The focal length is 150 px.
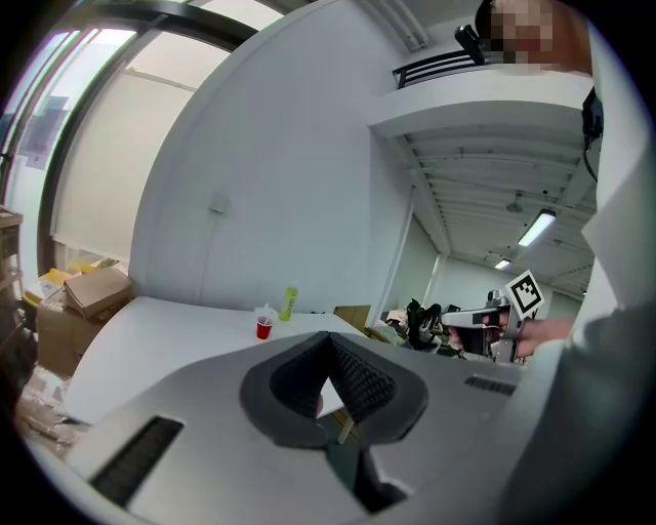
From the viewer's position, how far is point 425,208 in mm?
2402

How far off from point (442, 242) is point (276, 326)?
4761mm

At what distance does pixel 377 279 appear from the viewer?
178.7cm

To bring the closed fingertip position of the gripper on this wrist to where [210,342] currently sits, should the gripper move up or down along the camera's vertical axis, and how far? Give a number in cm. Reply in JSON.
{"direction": "down", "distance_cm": 23.6}

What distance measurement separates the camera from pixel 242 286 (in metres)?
0.794

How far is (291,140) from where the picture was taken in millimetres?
760

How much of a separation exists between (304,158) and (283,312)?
912 mm

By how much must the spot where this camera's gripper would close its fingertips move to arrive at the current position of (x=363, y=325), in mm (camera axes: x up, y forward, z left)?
(-726, 1655, -419)

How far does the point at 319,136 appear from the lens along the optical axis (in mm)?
862

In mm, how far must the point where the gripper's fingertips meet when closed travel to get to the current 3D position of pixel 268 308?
694

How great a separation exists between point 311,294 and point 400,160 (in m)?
1.769

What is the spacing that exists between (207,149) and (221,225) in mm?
376

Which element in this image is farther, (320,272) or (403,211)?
(403,211)

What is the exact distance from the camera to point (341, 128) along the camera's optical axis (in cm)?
95.0

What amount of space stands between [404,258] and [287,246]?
2.433 m

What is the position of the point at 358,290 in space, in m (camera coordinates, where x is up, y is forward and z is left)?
(-0.302, 1.551, -0.309)

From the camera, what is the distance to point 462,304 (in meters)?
4.006

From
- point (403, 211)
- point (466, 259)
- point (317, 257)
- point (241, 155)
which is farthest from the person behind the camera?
point (466, 259)

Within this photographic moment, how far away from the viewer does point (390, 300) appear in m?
2.706

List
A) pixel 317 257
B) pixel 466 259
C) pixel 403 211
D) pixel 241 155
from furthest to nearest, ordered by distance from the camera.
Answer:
pixel 466 259
pixel 403 211
pixel 317 257
pixel 241 155

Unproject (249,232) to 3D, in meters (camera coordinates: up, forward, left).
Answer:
(0.154, 0.760, 0.415)

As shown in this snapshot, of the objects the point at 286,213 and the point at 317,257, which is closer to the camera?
the point at 286,213

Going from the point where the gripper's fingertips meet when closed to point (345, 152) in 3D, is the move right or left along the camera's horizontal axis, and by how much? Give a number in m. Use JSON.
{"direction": "right", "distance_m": 0.128}

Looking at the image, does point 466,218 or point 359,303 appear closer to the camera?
point 359,303

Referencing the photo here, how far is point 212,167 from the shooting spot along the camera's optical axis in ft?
1.828

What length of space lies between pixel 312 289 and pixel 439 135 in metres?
2.017

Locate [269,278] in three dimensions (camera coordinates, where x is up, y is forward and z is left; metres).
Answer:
(-0.103, 0.891, 0.354)
